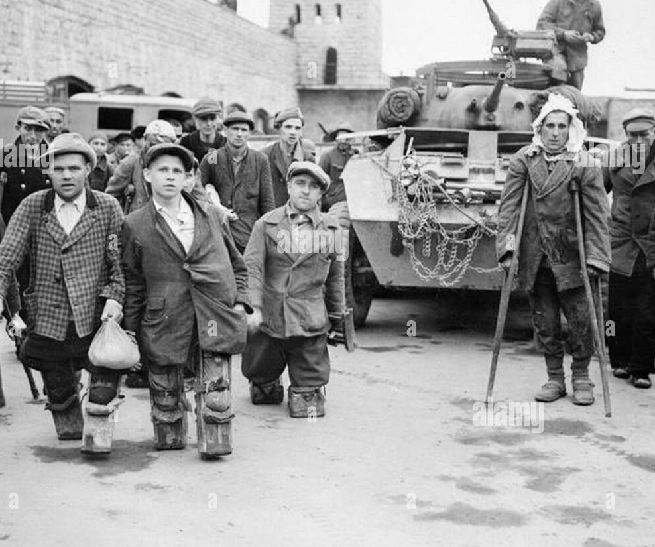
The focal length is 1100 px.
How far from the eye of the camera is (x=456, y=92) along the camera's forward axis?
10510 mm

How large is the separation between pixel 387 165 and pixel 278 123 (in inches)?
38.4

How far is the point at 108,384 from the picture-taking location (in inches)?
201

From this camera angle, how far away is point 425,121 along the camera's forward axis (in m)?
10.6

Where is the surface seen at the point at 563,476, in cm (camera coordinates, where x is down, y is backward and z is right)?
(93, -505, 108)

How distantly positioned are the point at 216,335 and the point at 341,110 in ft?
161

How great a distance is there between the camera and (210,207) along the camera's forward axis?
5.36 m

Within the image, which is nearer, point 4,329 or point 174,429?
point 174,429

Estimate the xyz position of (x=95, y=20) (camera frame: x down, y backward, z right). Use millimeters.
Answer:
(-6342, -27536, -5834)

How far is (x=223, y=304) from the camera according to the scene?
5.20 m

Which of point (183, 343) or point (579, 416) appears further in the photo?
point (579, 416)

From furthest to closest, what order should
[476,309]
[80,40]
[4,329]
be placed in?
[80,40] → [476,309] → [4,329]

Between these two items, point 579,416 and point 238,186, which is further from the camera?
point 238,186

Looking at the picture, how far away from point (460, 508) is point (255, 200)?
3.85 meters

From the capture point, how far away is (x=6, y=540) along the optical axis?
13.0 feet

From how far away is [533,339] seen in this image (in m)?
9.14

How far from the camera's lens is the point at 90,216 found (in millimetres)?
5220

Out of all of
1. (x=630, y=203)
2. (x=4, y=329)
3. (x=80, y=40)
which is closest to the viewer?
(x=630, y=203)

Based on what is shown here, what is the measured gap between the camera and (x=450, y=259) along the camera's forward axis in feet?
28.2

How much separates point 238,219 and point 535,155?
222 centimetres

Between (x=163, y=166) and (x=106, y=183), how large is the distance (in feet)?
14.0

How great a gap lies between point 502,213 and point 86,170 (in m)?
2.72

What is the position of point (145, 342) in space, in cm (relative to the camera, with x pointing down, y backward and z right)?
(33, -519, -86)
